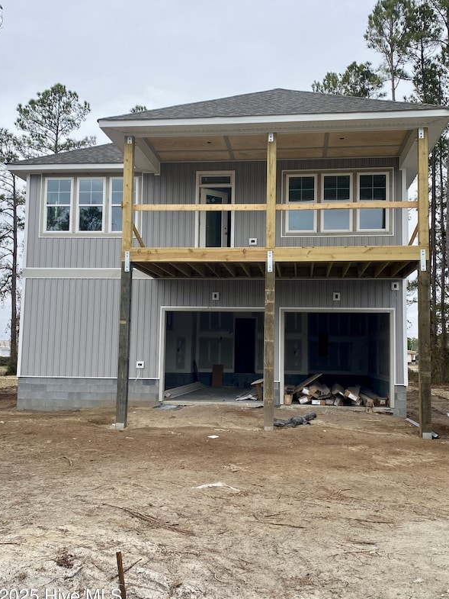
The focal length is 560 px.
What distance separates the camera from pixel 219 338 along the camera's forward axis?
20.2 meters

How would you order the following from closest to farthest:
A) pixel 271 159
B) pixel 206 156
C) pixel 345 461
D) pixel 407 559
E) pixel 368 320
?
pixel 407 559 < pixel 345 461 < pixel 271 159 < pixel 206 156 < pixel 368 320

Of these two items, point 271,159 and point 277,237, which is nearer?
point 271,159

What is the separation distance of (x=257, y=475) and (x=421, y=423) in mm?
4630

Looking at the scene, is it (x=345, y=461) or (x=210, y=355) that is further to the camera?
(x=210, y=355)

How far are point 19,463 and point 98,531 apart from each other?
3614 mm

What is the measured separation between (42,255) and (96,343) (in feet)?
9.27

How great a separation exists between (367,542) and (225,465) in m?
3.30

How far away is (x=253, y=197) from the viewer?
1452 cm

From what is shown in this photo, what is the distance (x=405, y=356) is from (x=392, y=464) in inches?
222

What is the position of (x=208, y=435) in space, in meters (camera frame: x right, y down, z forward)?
(-0.30, 2.58, 10.57)

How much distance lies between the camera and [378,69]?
88.1ft

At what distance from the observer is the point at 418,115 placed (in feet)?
35.6

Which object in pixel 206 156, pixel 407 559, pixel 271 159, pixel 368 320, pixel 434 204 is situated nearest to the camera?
pixel 407 559

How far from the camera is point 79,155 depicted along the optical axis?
1542cm

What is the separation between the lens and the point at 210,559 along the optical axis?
4482mm

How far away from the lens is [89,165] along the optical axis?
576 inches

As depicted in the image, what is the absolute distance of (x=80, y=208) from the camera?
14.9m

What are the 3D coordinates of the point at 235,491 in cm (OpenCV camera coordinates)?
(14, 227, 656)

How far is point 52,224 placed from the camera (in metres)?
15.0

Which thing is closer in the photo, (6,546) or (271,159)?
(6,546)

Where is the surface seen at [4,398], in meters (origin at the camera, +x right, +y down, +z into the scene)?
(-6.95, 3.14, 17.61)

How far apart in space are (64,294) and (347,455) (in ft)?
29.6
